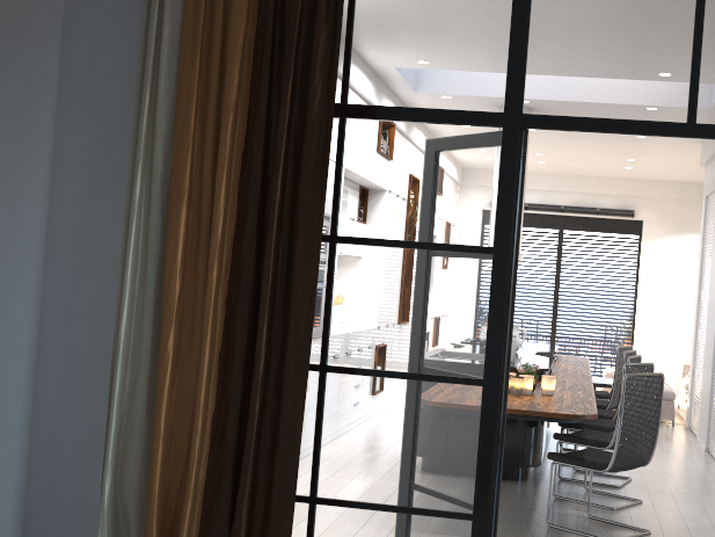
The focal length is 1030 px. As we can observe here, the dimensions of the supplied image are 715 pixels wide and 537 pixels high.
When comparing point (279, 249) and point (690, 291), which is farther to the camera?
point (690, 291)

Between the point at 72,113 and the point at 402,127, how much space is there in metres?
1.28

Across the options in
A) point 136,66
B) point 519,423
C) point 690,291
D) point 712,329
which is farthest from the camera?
point 690,291

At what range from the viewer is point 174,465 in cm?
388

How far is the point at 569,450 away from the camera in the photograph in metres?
9.44

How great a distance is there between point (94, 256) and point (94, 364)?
0.42m

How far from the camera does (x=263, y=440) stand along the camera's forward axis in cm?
378

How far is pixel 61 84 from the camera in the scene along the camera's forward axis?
4117 millimetres

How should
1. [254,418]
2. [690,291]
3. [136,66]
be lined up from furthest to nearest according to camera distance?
[690,291] > [136,66] > [254,418]

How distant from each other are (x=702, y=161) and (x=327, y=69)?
29.3 feet

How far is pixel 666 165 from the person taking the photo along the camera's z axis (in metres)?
14.0

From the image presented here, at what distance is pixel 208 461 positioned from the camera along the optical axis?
386 cm

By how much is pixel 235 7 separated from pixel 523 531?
3740 millimetres

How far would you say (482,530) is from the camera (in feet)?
12.9

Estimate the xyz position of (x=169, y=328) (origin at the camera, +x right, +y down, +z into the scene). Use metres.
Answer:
(-0.69, 0.22, 3.86)

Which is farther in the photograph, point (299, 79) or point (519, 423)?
point (519, 423)

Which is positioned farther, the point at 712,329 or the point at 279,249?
the point at 712,329

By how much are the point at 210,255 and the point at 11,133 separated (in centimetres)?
83

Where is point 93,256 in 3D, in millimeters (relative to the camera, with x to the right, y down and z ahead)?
(-1015, -44, 4074)

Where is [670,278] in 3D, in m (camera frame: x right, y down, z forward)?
(4.93, 0.16, 15.84)

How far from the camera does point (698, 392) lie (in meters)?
11.1

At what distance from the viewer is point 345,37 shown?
410cm

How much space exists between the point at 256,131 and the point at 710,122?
5.60 ft
